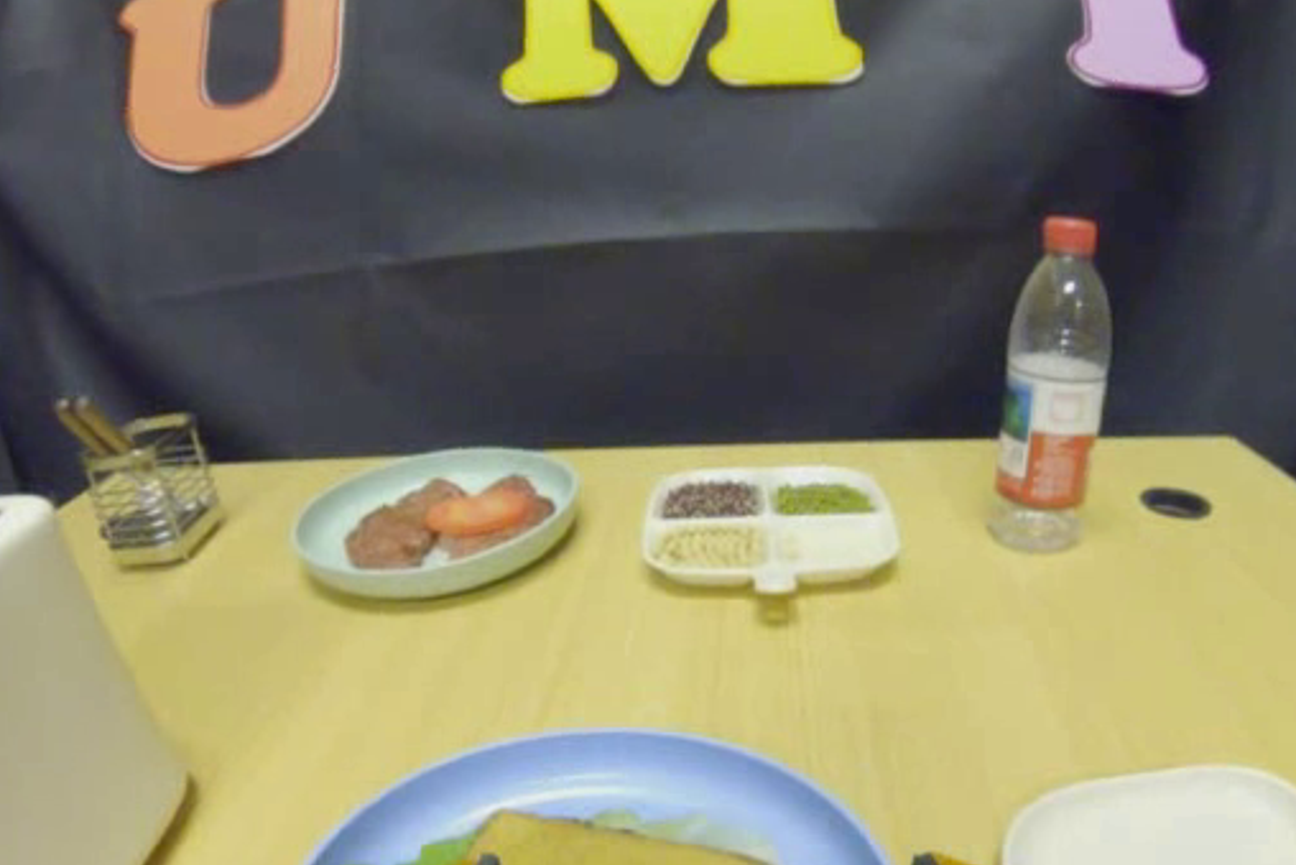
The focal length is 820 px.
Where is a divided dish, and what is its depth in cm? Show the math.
Location: (769, 529)
Opposite edges: (641, 533), (899, 533)
Apparent size = 899 - 641 = 258 px
True size ≈ 17.0 cm
Depth = focal length · true size / apparent size = 820 · 17.0 / 258 = 54.0 cm
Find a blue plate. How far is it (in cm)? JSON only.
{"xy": [605, 784], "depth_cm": 31.9}
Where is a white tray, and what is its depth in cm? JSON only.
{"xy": [1192, 861], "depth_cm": 25.8}
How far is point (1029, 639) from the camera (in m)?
0.434
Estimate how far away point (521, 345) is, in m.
0.813
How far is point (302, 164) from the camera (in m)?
0.704
